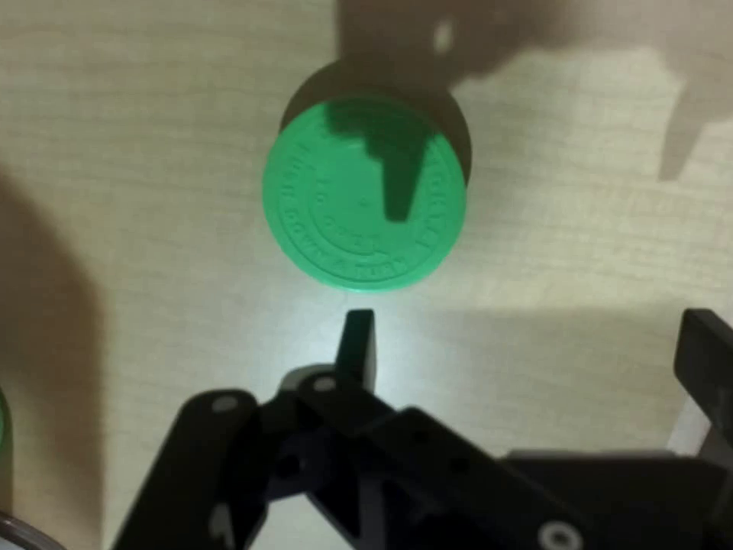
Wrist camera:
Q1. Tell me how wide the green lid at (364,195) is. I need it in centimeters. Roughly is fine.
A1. 7 centimeters

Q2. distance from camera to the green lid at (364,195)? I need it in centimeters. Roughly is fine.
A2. 19 centimeters

